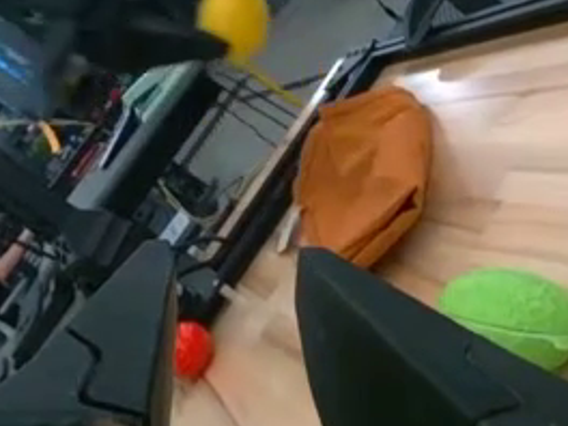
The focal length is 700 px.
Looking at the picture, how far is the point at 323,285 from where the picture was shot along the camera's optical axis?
0.10 m

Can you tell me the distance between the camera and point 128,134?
110.7 cm

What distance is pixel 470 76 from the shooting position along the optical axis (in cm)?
62.8

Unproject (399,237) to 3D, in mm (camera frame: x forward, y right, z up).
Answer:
(518, 78, -16)

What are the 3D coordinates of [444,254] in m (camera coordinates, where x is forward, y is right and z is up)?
(0.495, 0.104, -0.027)

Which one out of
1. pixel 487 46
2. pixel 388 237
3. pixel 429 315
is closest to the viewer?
pixel 429 315

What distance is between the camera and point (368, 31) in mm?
3874

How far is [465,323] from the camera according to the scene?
0.36m

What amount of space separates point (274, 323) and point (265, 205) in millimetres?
202

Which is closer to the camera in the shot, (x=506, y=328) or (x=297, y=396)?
(x=506, y=328)

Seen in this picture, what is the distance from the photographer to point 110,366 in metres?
0.07

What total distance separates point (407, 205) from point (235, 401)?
0.23m

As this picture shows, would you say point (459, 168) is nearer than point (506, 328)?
No

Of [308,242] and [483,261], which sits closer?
[483,261]

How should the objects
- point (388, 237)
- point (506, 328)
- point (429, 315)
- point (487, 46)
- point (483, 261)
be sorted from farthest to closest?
point (487, 46) → point (388, 237) → point (483, 261) → point (506, 328) → point (429, 315)

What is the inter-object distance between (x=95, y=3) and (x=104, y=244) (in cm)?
37.2

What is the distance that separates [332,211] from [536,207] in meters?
0.22

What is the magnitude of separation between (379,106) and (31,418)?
25.46 inches

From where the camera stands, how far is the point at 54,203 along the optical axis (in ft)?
2.37

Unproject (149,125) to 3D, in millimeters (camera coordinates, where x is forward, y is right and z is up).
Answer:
(1062, -210, 136)

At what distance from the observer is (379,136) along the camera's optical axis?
0.63 metres

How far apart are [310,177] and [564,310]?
1.187 feet

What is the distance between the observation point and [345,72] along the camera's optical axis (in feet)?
2.81
